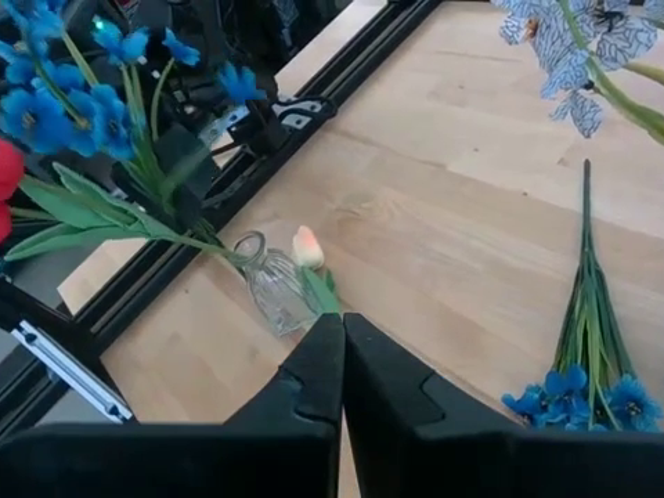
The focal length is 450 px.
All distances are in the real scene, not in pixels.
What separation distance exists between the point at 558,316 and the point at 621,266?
0.07m

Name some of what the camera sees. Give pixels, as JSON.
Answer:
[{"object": "small clear glass vase", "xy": [270, 288]}]

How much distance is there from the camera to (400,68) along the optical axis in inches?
25.31

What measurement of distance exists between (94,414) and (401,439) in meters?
0.52

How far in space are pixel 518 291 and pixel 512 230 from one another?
65 millimetres

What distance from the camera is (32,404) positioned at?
1.612 ft

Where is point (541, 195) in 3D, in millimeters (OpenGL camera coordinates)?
(200, 51, -440)

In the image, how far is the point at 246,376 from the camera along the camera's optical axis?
437 millimetres

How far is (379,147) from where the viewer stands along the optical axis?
0.56 meters

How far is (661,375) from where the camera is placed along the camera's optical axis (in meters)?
0.32

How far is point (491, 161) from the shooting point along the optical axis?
0.49 metres

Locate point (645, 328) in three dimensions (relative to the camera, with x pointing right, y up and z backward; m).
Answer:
(0.231, -0.059, -0.343)

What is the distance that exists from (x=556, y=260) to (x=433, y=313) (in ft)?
0.37

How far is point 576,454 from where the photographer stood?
0.04 meters

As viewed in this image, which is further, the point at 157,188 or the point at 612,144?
the point at 612,144

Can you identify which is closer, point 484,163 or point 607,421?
point 607,421

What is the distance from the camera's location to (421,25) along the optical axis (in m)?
0.69
